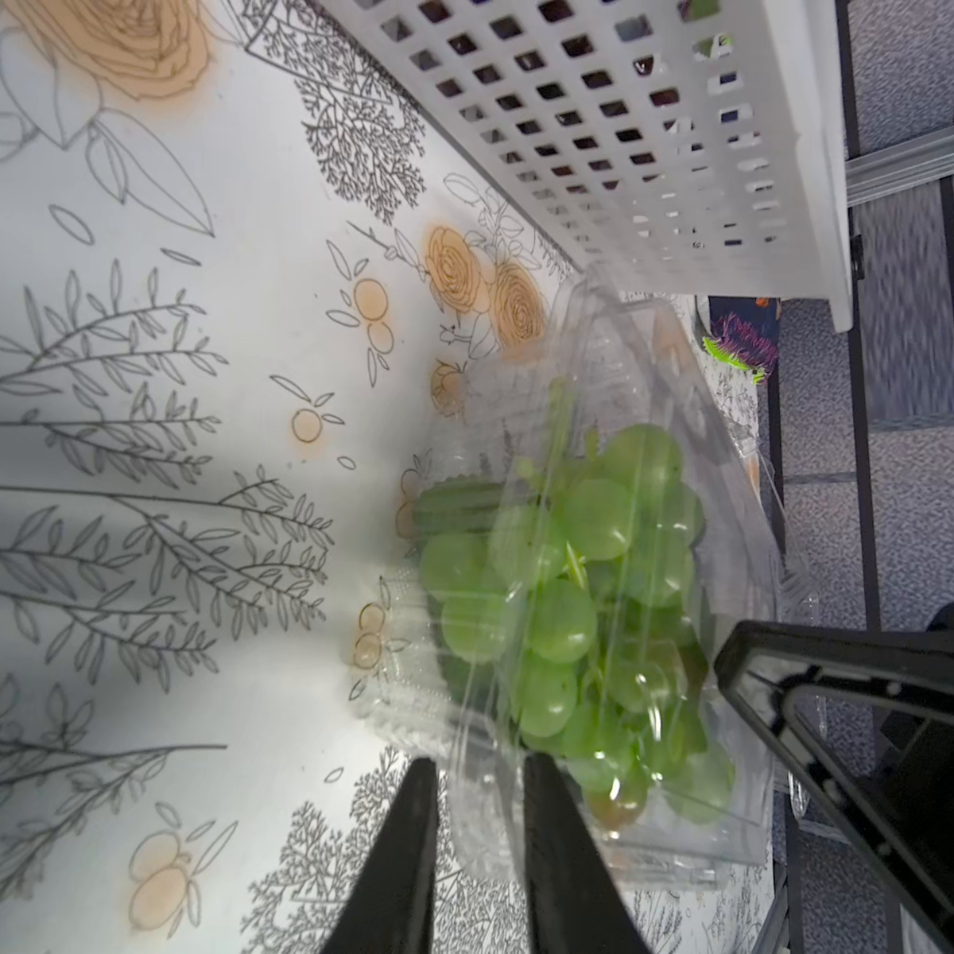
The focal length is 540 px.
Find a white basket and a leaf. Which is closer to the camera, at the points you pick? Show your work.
White basket: pixel (653, 127), depth ~ 14.4 cm
Leaf: pixel (160, 187), depth ~ 11.0 cm
Depths: 11.0 < 14.4
Closer: leaf
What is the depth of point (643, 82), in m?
0.13
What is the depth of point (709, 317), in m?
0.42
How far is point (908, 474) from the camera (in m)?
0.57
